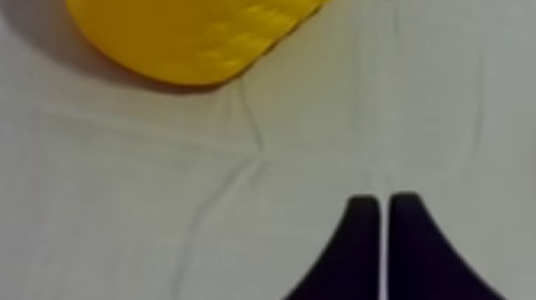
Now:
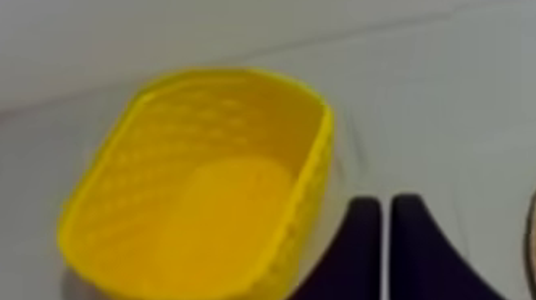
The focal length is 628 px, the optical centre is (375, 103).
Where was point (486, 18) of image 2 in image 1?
out of view
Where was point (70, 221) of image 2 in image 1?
out of view
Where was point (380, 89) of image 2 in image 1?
out of view
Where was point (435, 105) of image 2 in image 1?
out of view
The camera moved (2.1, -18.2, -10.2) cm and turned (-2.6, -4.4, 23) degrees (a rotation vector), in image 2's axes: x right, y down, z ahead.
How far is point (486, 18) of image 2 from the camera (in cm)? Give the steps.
Same point in image 1: out of view, so can't triangulate
Depth ≈ 76.0 cm
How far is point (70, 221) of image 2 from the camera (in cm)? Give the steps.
Same point in image 1: out of view, so can't triangulate
Depth ≈ 45.3 cm
